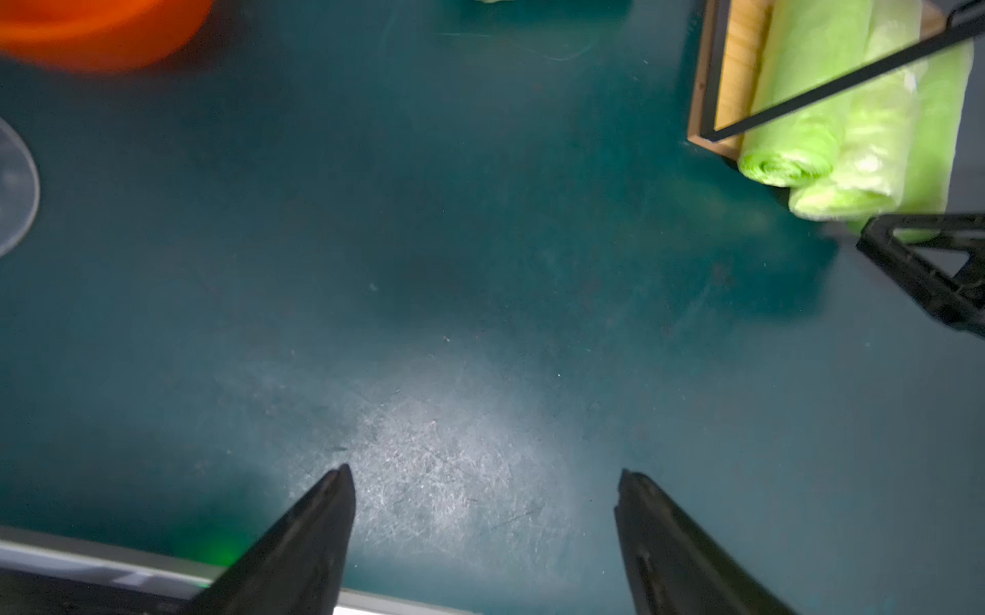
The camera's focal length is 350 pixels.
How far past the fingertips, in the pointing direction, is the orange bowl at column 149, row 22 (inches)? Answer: 3 inches ahead.
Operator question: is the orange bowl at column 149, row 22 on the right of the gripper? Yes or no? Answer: no
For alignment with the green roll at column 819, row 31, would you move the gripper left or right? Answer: Right for the green roll at column 819, row 31.
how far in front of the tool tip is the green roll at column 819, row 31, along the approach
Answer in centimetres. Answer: The green roll at column 819, row 31 is 20 centimetres ahead.
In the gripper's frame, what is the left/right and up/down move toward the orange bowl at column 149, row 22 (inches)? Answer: Shift 5 inches to the left and 4 inches up.
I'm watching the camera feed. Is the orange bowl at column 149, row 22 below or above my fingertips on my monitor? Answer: The orange bowl at column 149, row 22 appears above the fingertips in the picture.
